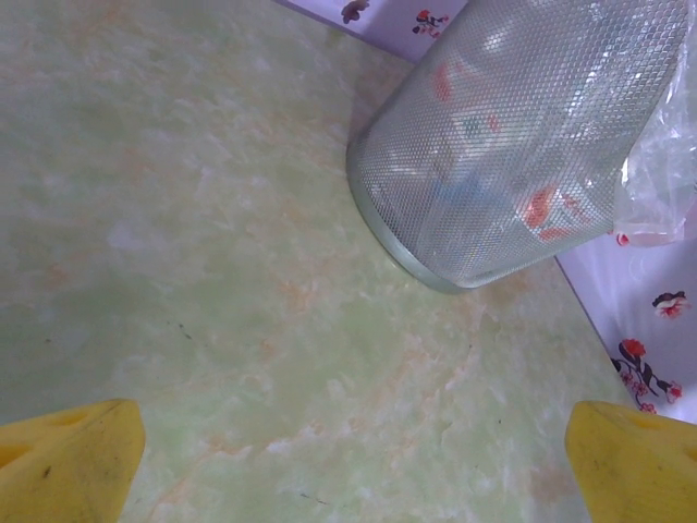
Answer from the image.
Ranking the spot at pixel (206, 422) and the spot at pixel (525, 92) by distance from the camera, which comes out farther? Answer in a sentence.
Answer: The spot at pixel (525, 92) is the more distant one.
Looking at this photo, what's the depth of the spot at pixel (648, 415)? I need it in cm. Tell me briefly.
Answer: About 8.2 cm from the camera.
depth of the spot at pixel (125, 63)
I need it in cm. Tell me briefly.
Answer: 30.6 cm or so.
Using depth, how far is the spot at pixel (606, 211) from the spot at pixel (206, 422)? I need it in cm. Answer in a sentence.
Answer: It comes to 30.0 cm.
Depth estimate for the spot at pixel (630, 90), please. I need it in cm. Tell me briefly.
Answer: 27.3 cm, roughly.
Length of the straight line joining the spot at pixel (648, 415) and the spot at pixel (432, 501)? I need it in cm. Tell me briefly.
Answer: ~25.6 cm
